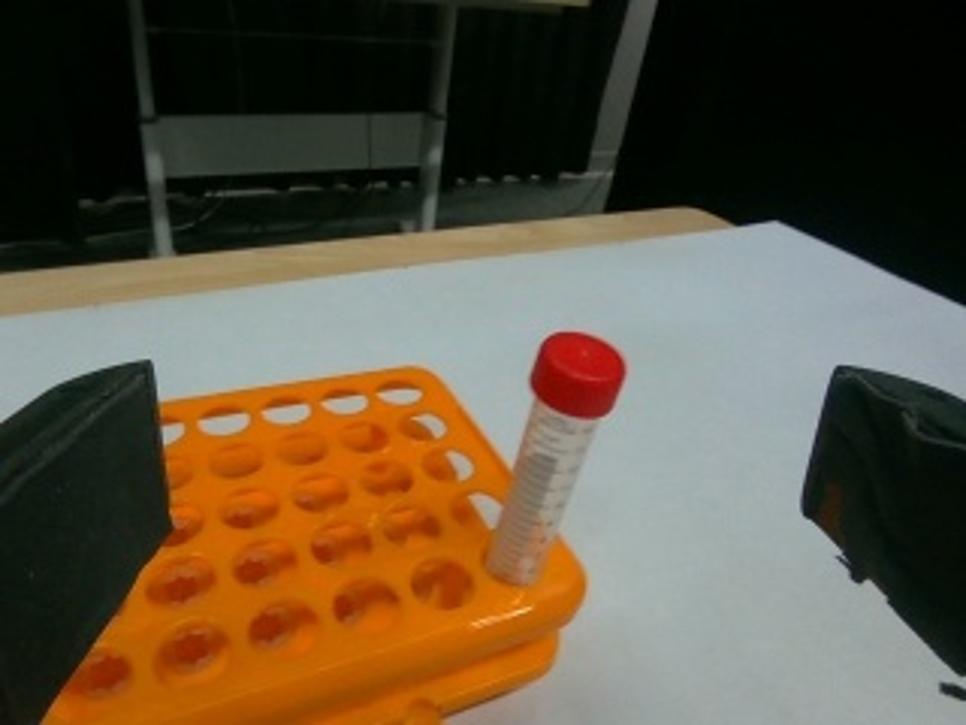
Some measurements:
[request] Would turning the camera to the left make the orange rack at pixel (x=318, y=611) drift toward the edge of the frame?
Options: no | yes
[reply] no
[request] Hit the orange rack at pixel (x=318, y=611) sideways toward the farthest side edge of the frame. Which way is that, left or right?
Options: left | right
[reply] right
